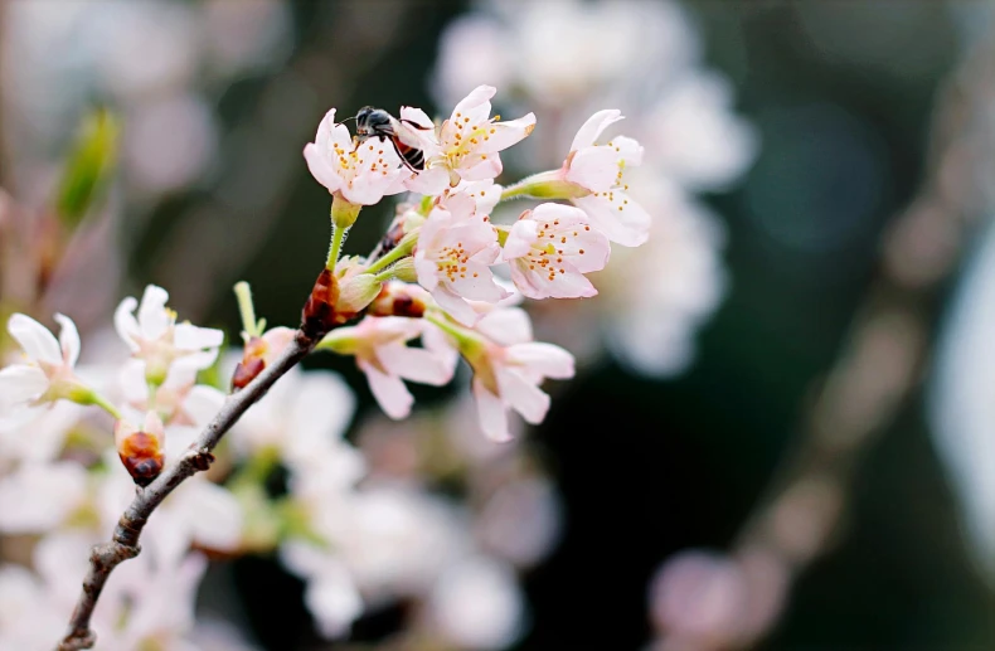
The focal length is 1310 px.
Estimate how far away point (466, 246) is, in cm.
20.0
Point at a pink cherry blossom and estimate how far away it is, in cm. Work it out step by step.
Location: (506, 368)
Edges: (433, 317), (544, 417)
Size in the image = √((544 - 433)² + (417 - 317)²) = 149 px
Physical size ≈ 2.7 cm
Depth = focal length · physical size / size in the image = 1310 · 2.7 / 149 = 23.7 cm
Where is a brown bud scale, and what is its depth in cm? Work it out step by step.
Location: (320, 306)
Edges: (312, 339), (329, 271)
Size in the image = √((329 - 312)² + (339 - 271)²) = 70 px
Physical size ≈ 1.1 cm
Depth = focal length · physical size / size in the image = 1310 · 1.1 / 70 = 20.6 cm
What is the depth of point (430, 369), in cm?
23.7
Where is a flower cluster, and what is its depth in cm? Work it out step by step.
Location: (470, 249)
Edges: (367, 375), (598, 111)
Size in the image = √((598 - 367)² + (375 - 111)²) = 351 px
Physical size ≈ 5.7 cm
Depth = focal length · physical size / size in the image = 1310 · 5.7 / 351 = 21.3 cm
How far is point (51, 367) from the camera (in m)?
0.227
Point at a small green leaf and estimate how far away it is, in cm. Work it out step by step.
Location: (88, 166)
Edges: (67, 226), (108, 111)
Size in the image = √((108 - 67)² + (226 - 111)²) = 122 px
Physical size ≈ 3.1 cm
Depth = focal length · physical size / size in the image = 1310 · 3.1 / 122 = 33.3 cm
